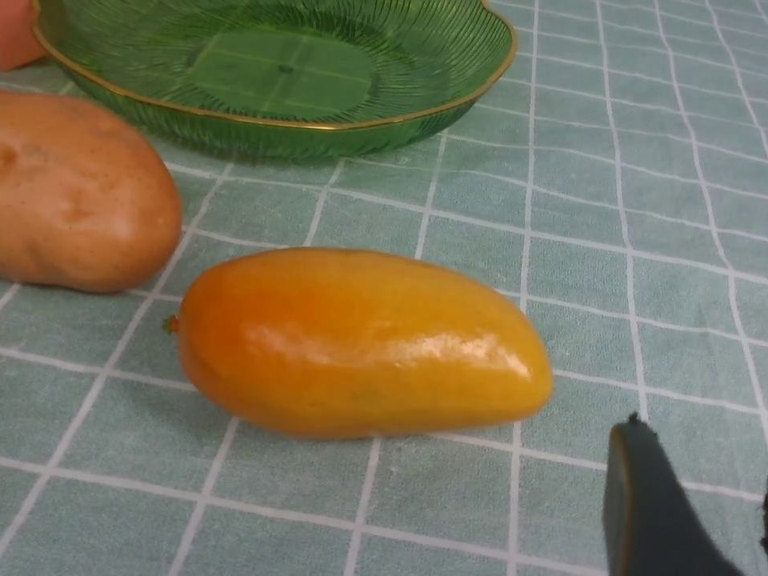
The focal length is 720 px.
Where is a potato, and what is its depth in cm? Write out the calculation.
Pixel: (42, 190)
Endpoints: (30, 283), (57, 95)
Span in the image = √((57 - 30)² + (283 - 95)²) = 190 px
Physical span ≈ 6.6 cm
Depth = focal length · physical span / span in the image = 720 · 6.6 / 190 = 25.0 cm
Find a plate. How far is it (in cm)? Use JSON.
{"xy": [258, 78], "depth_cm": 40.4}
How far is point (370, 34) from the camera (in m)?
0.46
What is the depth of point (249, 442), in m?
0.24
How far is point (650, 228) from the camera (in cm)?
35.3
